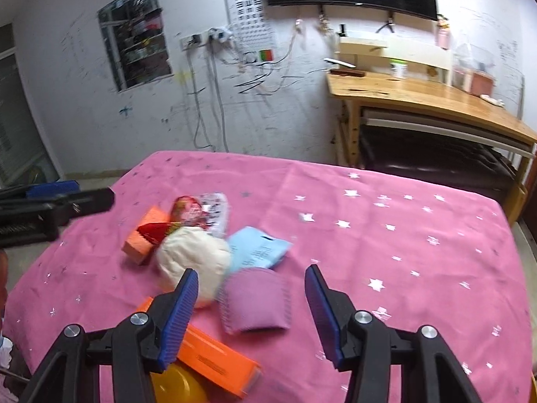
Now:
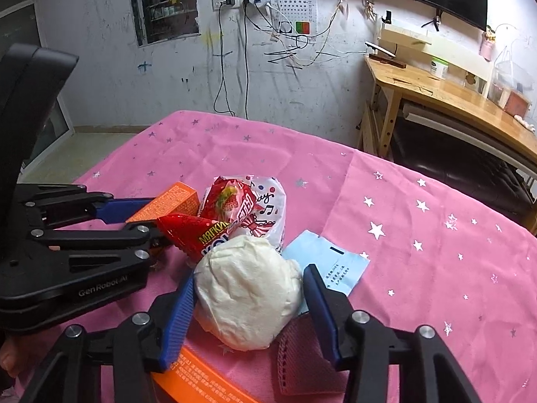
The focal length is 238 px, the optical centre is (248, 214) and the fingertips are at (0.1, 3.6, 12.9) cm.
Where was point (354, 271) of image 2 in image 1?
[277, 250]
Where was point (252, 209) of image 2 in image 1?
[201, 214]
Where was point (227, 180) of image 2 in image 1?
[182, 197]
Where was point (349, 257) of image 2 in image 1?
[275, 241]
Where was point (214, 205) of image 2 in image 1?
[173, 213]
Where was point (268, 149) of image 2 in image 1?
[223, 173]
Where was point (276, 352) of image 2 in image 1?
[219, 301]
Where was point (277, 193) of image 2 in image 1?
[221, 202]
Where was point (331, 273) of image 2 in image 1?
[258, 252]
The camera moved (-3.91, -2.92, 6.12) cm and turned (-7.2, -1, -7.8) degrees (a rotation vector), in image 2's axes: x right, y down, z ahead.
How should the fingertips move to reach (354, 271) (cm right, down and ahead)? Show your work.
Same point in image 1: (277, 250)
Lens distortion: too large to triangulate
Depth ≈ 13.3 cm
Right of the camera ≈ 6.5 cm
Down from the camera ≈ 3.5 cm
From the fingertips = (right, down, depth) - fingertips = (6.5, 3.5, 13.3) - (0.1, 3.6, 12.9) = (6.4, -0.1, 0.4) cm
Between the fingers? no
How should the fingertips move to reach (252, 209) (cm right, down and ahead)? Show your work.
Same point in image 1: (201, 214)
Lens distortion: small
Corrected for the turn = (201, 214) rotated by (7.2, 1, 7.8) degrees = (207, 178)
Parallax in x = 207 - 252 = -45 px
Pixels from centre = 207 - 248 = -41 px
Depth = (focal length · move right - pixels from centre · move ahead) / parallax = (238 · (-3.91) - (-41) · 6.12) / (-45) = (-930.58 - (-250.92)) / (-45) = -679.66 / (-45) = 15.1 cm
Right of the camera = (x - centre x) · depth / focal length = (252 - 248) · 15.1 / 238 = 0.3 cm
Down from the camera = (y - centre y) · depth / focal length = (209 - 214) · 15.1 / 238 = -0.3 cm
From the fingertips = (right, down, depth) - fingertips = (0.3, -0.3, 15.1) - (0.1, 3.6, 12.9) = (0.2, -3.9, 2.2) cm
Between the fingers? no
